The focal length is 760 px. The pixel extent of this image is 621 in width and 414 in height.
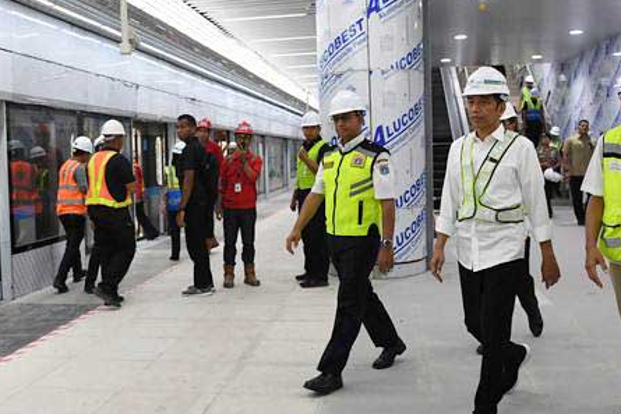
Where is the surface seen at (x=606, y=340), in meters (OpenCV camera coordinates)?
(2.10, 0.95, 5.38)

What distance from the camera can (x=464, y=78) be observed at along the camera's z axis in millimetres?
21525

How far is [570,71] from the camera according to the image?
17.8 meters

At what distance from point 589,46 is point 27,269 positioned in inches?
490

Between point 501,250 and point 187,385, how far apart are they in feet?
6.98

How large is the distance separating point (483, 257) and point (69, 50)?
6592 millimetres

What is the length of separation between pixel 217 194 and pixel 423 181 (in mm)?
2269

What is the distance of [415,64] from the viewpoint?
8189 mm

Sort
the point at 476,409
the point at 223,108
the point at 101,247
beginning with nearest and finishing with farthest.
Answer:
the point at 476,409 < the point at 101,247 < the point at 223,108

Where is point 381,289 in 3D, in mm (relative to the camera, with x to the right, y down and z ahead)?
(700, 810, 7493)

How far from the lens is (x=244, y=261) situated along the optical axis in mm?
8093

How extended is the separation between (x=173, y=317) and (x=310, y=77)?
1421cm

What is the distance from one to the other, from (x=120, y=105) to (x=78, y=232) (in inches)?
118

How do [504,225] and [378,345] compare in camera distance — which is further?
[378,345]

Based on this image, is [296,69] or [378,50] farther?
[296,69]

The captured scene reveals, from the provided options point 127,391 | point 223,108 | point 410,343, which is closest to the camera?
point 127,391

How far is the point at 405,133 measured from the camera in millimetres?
8119

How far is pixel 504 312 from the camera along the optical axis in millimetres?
3553

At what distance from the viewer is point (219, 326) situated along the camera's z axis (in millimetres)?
6155

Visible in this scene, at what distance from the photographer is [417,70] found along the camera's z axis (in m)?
8.22

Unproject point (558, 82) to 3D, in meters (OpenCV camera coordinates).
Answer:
(6.15, -3.08, 18.89)

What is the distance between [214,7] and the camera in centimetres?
1014

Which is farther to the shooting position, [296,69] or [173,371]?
[296,69]
